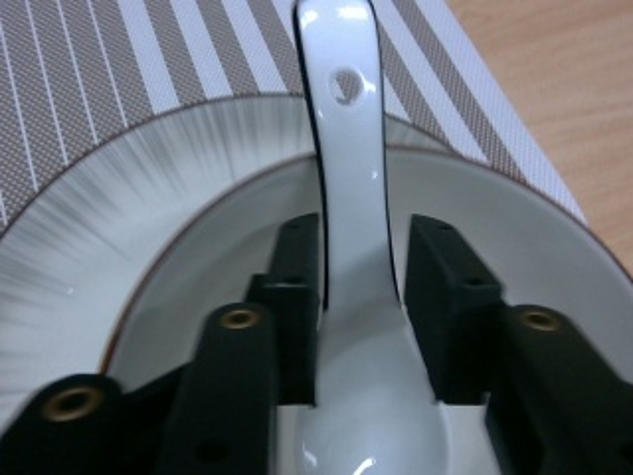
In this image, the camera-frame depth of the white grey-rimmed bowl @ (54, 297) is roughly 13.6 centimetres.
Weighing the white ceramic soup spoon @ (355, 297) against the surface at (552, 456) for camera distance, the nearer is the surface at (552, 456).
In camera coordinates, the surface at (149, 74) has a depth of 18.8 centimetres.
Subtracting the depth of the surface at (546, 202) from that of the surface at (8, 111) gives 8.4 centimetres.
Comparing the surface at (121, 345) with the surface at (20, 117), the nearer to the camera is the surface at (121, 345).
